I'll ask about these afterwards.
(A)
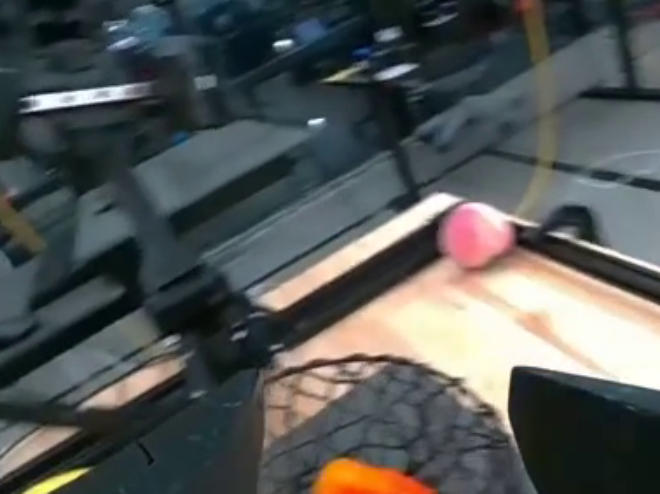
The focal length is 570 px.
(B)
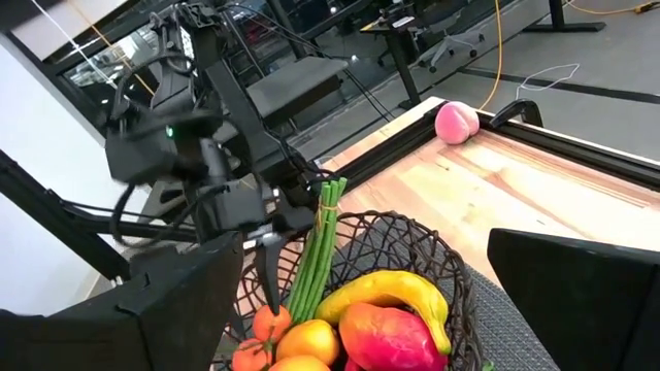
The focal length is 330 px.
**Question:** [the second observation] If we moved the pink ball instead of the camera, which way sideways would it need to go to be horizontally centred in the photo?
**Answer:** left

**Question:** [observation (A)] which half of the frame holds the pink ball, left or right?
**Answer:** right

